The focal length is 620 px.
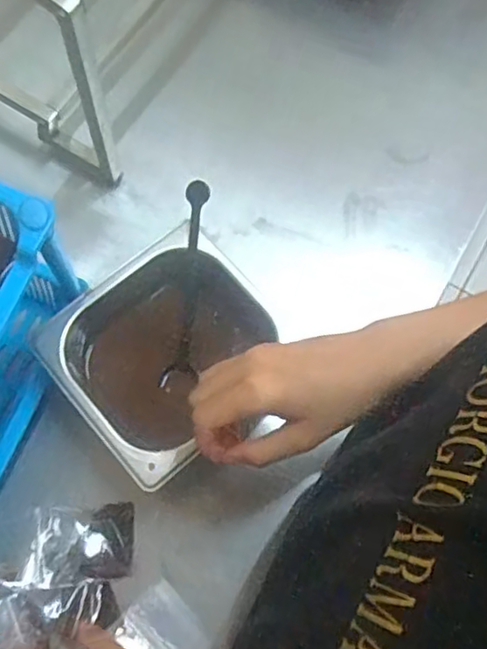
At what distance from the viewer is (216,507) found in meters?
0.563

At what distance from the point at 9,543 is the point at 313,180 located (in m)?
0.913

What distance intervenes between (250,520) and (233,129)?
748 millimetres

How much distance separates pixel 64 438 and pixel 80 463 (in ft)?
0.086

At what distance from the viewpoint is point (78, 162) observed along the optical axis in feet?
2.326

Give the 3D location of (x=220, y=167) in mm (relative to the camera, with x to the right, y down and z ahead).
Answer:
(-43, -294, 1180)

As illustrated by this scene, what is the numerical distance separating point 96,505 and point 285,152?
80.5 cm

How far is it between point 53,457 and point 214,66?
69.1 centimetres

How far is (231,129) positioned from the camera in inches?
43.36

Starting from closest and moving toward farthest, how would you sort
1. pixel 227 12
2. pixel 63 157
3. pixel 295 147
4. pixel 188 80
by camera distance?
pixel 63 157, pixel 227 12, pixel 188 80, pixel 295 147

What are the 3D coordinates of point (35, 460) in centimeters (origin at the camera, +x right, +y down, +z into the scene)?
(-18.6, 12.2, 54.6)

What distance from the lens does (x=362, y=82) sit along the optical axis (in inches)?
40.89

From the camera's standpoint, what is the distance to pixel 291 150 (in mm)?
1162

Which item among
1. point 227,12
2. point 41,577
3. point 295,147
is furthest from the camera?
point 295,147

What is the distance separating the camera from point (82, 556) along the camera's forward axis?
53.0 centimetres

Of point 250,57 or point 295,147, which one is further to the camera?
point 295,147

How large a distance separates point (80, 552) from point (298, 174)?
876 mm

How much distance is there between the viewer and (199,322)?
54.4 cm

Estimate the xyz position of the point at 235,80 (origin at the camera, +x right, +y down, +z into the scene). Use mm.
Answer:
(-13, -391, 1015)

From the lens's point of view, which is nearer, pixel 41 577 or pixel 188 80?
pixel 41 577

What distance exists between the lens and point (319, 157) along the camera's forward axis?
1190 millimetres

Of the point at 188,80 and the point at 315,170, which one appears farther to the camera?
the point at 315,170

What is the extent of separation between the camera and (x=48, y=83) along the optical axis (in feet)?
2.287
